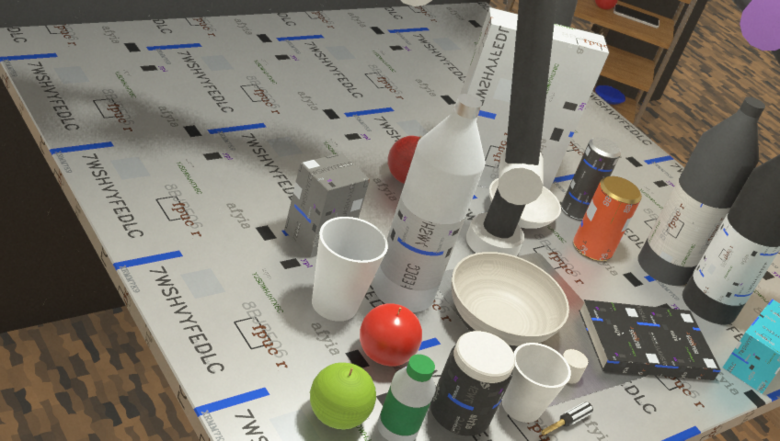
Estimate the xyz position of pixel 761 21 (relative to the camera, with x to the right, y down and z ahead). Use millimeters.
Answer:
(531, -285, 1407)

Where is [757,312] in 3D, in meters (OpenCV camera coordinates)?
(0.571, 0.144, 1.526)

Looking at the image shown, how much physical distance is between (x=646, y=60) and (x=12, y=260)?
6.886 feet

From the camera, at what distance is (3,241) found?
190.4 centimetres

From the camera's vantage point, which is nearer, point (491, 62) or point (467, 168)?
point (467, 168)

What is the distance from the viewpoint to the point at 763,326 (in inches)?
54.18

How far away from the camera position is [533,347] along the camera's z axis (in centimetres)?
121.9

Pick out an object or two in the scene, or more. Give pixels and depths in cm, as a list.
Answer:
- screwdriver (571,417): 122.3 cm

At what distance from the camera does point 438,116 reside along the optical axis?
5.758ft

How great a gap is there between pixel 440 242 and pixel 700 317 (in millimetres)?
477

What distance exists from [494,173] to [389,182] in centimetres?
17.5

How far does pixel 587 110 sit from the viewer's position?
1.916 meters

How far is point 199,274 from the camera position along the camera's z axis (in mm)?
1280

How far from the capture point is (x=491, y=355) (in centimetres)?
113.5

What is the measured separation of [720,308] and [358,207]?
1.850 feet

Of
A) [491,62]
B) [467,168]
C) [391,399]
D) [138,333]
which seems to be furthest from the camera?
[138,333]

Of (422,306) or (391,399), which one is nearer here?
(391,399)

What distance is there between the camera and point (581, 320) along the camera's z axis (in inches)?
55.20
